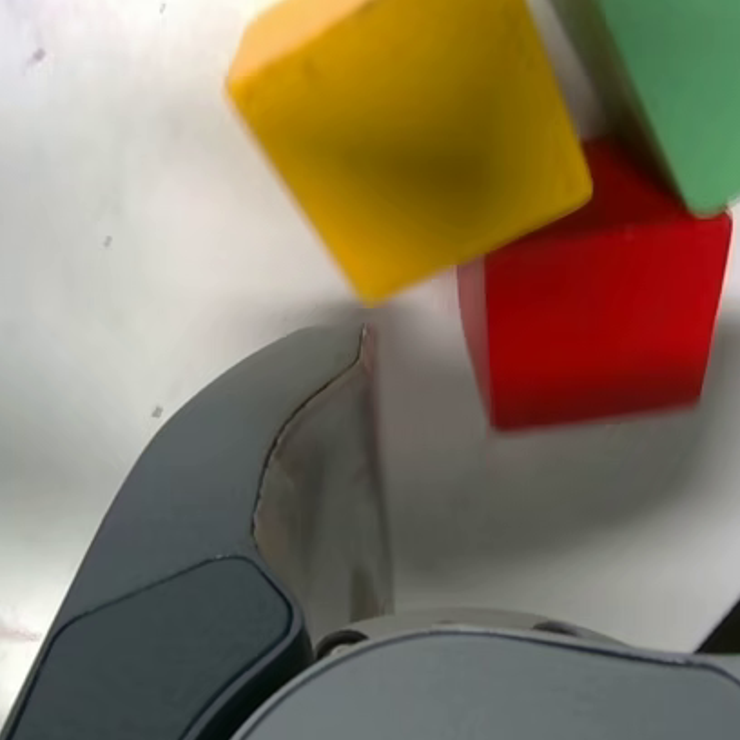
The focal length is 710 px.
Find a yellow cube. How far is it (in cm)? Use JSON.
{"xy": [396, 91], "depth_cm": 9.6}
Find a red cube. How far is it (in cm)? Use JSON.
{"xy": [588, 318], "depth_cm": 12.3}
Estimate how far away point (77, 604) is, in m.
0.072
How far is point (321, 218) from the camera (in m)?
0.106
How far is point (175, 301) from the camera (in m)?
0.161
